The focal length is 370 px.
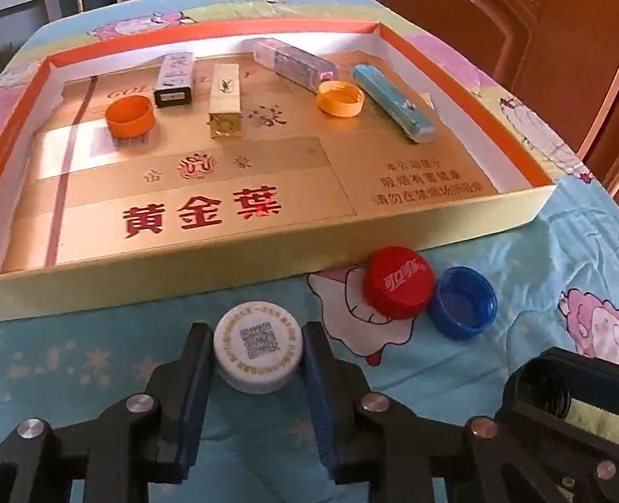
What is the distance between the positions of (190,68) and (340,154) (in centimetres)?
12.8

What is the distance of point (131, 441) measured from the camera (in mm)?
62

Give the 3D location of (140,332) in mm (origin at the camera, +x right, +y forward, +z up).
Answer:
(-64, 128, -32)

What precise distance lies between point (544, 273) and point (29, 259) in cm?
26.2

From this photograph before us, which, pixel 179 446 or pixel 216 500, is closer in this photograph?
pixel 179 446

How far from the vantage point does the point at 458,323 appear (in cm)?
13.5

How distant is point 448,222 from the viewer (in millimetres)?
156

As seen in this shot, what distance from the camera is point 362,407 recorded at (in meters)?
0.080

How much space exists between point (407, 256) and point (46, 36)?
1.722 feet

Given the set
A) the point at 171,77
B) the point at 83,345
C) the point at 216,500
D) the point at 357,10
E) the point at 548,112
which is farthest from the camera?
the point at 548,112

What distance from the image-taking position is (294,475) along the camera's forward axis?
107 mm

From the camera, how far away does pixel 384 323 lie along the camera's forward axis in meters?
0.144

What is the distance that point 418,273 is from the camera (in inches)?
5.82

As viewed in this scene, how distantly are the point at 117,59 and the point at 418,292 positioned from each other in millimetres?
279

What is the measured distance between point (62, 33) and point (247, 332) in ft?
1.588

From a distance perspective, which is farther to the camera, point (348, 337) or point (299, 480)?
point (348, 337)

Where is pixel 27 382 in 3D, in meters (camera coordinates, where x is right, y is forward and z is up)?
(-0.107, 0.105, -0.053)

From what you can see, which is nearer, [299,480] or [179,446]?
[179,446]

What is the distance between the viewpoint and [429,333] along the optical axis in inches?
5.64

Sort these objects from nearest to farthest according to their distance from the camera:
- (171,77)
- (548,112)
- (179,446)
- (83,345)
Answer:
(179,446)
(83,345)
(171,77)
(548,112)

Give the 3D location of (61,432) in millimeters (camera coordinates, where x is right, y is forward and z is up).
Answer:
(-56, 63, -43)

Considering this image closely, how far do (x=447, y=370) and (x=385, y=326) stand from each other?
32 millimetres

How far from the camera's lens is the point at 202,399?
0.290 feet
